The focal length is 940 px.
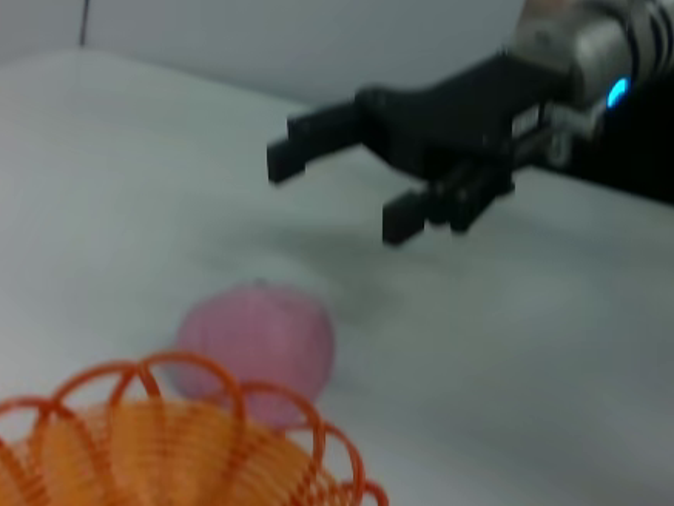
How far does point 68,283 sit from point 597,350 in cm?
28.8

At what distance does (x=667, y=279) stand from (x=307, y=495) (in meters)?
0.410

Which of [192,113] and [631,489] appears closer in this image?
[631,489]

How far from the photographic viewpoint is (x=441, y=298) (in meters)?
0.548

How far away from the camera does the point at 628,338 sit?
55.2 centimetres

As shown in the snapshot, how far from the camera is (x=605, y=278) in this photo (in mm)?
626

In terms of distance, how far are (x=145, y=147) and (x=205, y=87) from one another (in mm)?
193

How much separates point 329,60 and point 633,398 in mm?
475

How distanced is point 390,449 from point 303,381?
5.0cm

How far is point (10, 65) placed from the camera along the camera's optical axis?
2.580 feet

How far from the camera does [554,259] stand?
0.639 m

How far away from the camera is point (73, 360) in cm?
40.8

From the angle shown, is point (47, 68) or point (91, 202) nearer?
point (91, 202)

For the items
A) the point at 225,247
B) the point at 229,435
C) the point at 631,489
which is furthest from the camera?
the point at 225,247

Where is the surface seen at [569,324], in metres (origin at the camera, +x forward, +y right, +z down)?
(0.551, 0.133, 0.041)

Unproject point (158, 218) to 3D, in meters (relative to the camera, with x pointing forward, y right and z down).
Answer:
(0.564, -0.108, -0.021)

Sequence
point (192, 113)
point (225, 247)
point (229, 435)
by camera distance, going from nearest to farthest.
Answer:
point (229, 435), point (225, 247), point (192, 113)

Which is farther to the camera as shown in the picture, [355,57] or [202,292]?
[355,57]

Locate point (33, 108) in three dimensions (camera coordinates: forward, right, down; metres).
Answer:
(0.701, -0.230, -0.109)

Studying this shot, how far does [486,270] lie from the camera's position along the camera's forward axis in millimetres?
599

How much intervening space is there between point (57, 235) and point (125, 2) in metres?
0.434

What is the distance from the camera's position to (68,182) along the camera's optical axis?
585mm

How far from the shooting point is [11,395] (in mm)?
377
